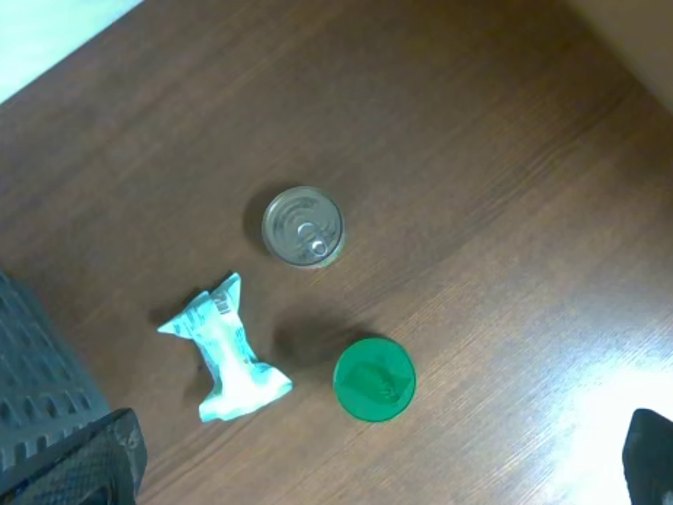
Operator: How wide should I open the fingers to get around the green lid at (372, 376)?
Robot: 6.4 centimeters
